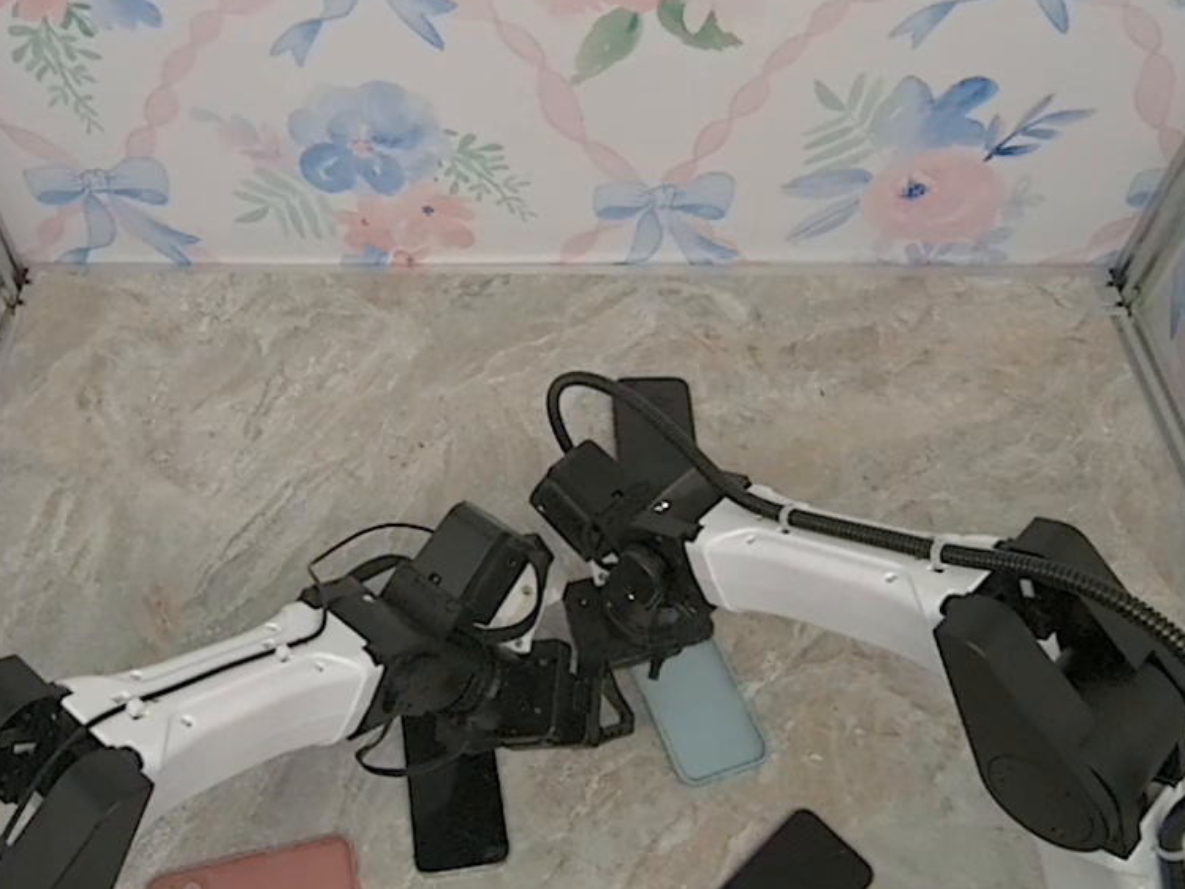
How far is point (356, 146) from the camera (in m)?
1.16
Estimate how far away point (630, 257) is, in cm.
126.2
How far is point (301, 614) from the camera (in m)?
0.63
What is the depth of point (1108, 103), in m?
1.11
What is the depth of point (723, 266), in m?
1.26
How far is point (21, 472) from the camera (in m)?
1.08
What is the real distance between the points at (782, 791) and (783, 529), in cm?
34.1
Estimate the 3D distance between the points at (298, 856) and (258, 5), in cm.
70.2
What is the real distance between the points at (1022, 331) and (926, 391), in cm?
13.6
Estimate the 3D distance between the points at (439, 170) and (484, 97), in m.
0.10
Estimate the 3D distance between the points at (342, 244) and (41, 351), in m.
0.32
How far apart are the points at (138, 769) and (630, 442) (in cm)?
68.3
